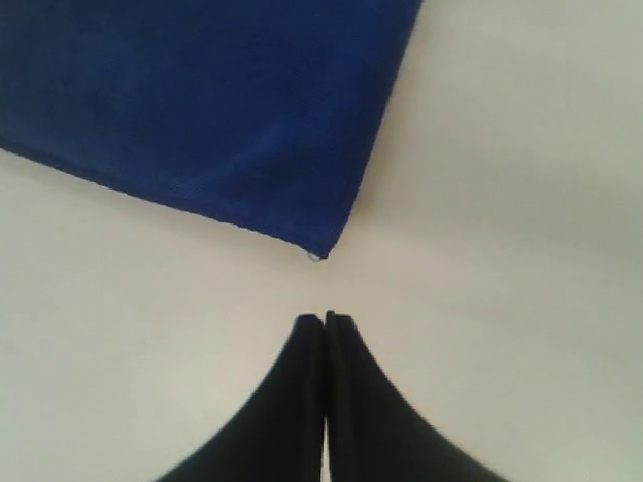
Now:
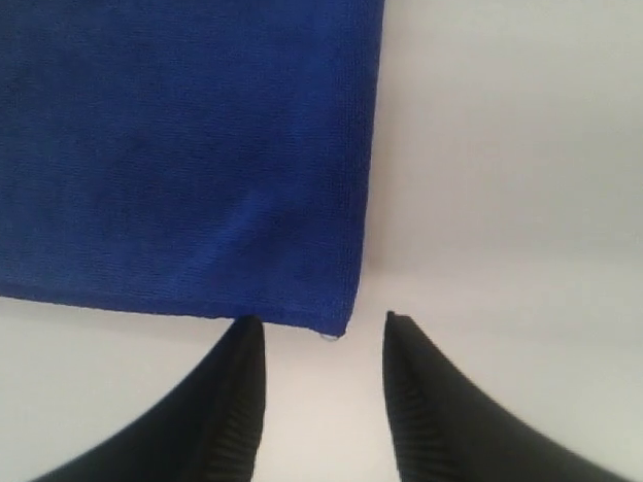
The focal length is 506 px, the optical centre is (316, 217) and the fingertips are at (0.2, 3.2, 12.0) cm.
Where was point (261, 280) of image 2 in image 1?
[269, 199]
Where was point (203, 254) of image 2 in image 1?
[226, 166]
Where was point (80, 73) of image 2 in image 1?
out of view
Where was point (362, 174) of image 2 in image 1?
[372, 126]
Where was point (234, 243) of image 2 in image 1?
[254, 162]
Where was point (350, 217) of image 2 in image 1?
[353, 163]
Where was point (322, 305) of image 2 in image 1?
[315, 230]
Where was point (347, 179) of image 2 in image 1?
[359, 129]
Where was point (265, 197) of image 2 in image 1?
[290, 130]
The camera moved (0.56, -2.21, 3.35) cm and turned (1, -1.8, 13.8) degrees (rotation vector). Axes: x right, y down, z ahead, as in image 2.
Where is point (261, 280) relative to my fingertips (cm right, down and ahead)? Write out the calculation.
Match in image 1: (269, 199)
Lens distortion: small
Corrected for the turn = (269, 199) rotated by (-1, 1.8, -13.8) degrees = (283, 218)
Disparity in y = 218 − 280 = -62 px
Pixels from centre = 218 − 217 = 1 px
Depth = (focal length × move down − pixels from centre × move ahead) ÷ disparity = (506 × (-2.21) − 1 × 3.35) ÷ (-62) = (-1118.26 − 3.35) ÷ (-62) = -1121.61 ÷ (-62) = 18.1 cm
Right of the camera = (x − centre x) × depth ÷ focal length = (261 − 316) × 18.1 ÷ 506 = -2.0 cm
Down from the camera = (y − centre y) × depth ÷ focal length = (280 − 217) × 18.1 ÷ 506 = 2.3 cm
Offset = (right, down, depth) − fingertips = (-2.0, 2.3, 18.1) − (0.2, 3.2, 12.0) = (-2.2, -0.9, 6.1) cm
Between the fingers? no
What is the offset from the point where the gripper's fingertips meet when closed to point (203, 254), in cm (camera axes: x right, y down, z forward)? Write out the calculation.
Match in image 1: (226, 166)
Lens distortion: small
Corrected for the turn = (226, 166) rotated by (-1, 1.8, -13.8) degrees = (234, 196)
Disparity in y = 196 − 254 = -58 px
Pixels from centre = 196 − 217 = -21 px
Depth = (focal length × move down − pixels from centre × move ahead) ÷ disparity = (506 × (-2.21) − (-21) × 3.35) ÷ (-58) = (-1118.26 − (-70.35)) ÷ (-58) = -1047.91 ÷ (-58) = 18.1 cm
Right of the camera = (x − centre x) × depth ÷ focal length = (203 − 316) × 18.1 ÷ 506 = -4.0 cm
Down from the camera = (y − centre y) × depth ÷ focal length = (254 − 217) × 18.1 ÷ 506 = 1.3 cm
Offset = (right, down, depth) − fingertips = (-4.0, 1.3, 18.1) − (0.2, 3.2, 12.0) = (-4.2, -1.9, 6.1) cm
Between the fingers? no
